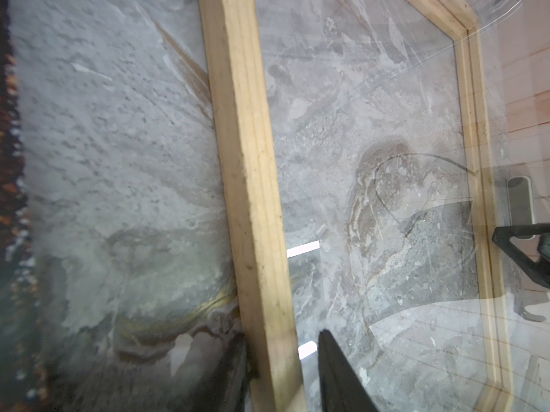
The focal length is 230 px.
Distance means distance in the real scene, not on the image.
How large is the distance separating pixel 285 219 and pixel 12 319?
9.2 centimetres

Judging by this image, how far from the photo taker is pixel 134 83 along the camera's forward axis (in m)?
0.083

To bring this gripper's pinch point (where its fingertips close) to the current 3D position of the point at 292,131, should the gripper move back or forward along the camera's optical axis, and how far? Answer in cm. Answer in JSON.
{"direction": "forward", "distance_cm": 2.9}

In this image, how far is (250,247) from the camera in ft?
0.279

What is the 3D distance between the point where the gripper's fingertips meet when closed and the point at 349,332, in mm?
63

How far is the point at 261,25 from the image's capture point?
116 millimetres

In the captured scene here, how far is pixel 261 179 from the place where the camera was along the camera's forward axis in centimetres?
8.6

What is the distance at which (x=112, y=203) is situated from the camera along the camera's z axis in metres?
0.077

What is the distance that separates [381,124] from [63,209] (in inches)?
7.23

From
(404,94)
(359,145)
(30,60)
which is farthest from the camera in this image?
(404,94)

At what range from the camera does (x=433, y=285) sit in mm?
204

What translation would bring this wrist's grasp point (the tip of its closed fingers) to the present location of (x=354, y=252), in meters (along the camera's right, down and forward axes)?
(0.047, -0.026, 0.051)

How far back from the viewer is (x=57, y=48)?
73 millimetres

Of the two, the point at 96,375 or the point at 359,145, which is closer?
the point at 96,375

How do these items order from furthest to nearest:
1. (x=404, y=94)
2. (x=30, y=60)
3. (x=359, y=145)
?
(x=404, y=94) → (x=359, y=145) → (x=30, y=60)

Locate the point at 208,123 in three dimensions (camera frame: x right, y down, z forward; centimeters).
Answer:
(-2.7, -3.2, 9.7)

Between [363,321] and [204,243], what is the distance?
0.114 metres

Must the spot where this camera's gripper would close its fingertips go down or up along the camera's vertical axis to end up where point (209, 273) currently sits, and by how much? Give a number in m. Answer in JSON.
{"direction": "up", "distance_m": 0.028}

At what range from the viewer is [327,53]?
5.61 inches

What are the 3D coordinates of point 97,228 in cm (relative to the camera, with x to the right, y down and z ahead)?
(-5.5, 0.7, 7.4)

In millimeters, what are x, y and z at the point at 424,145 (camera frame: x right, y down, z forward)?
(139, -53, 211)

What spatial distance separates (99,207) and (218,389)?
63 mm

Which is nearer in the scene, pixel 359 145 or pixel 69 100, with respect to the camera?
pixel 69 100

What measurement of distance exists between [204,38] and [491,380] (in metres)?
0.450

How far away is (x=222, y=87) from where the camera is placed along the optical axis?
0.091 metres
